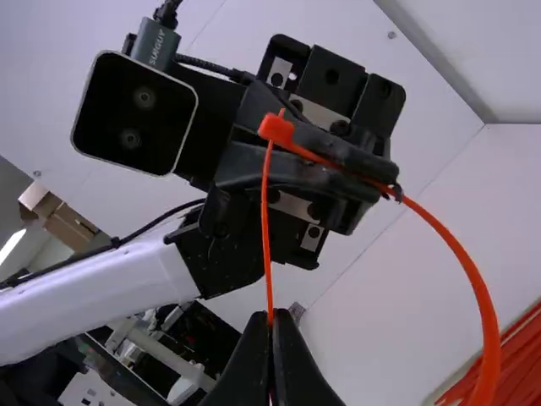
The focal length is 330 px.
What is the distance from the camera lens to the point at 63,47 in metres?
0.654

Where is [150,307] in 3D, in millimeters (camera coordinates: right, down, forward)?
(-94, 78, 258)

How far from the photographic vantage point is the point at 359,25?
26.83 inches

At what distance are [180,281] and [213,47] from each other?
575 millimetres

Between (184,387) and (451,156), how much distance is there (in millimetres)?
1017

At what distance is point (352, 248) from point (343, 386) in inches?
12.78

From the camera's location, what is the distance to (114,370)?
75.8cm

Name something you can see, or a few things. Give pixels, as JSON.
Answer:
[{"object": "red cable tie", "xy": [266, 228]}]

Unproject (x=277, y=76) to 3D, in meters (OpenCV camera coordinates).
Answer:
(0.003, -0.062, 0.158)

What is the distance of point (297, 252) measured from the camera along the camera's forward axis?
174mm

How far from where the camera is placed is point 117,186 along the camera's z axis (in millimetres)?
727

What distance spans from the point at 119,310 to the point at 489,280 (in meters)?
0.495

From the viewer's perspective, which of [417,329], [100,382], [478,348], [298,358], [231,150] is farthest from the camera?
[417,329]

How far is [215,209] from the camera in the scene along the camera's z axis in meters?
0.150

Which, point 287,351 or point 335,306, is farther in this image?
point 335,306

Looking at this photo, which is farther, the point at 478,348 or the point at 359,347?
the point at 359,347

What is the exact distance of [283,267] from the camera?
807 millimetres

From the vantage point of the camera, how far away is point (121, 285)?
25.1 cm
